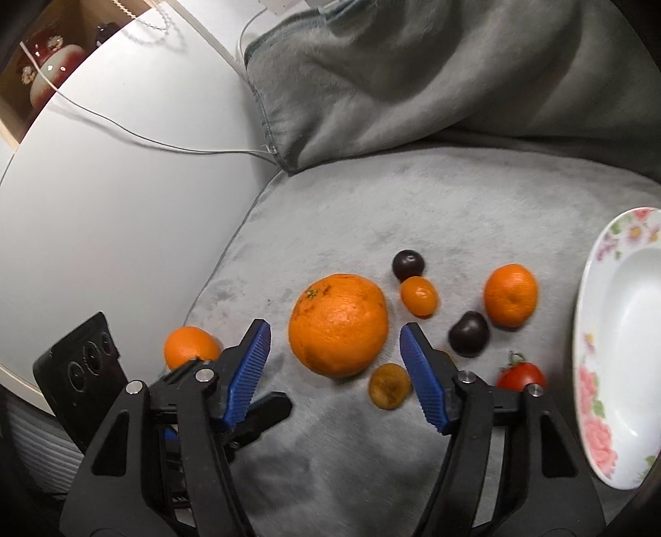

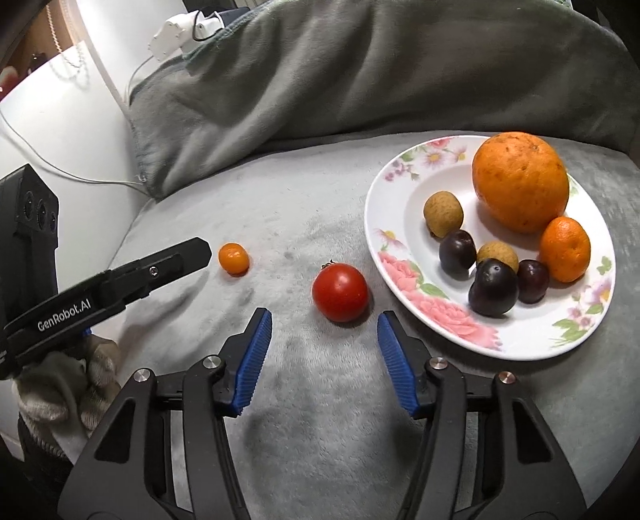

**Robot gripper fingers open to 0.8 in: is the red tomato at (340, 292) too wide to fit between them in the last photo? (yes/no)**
Yes.

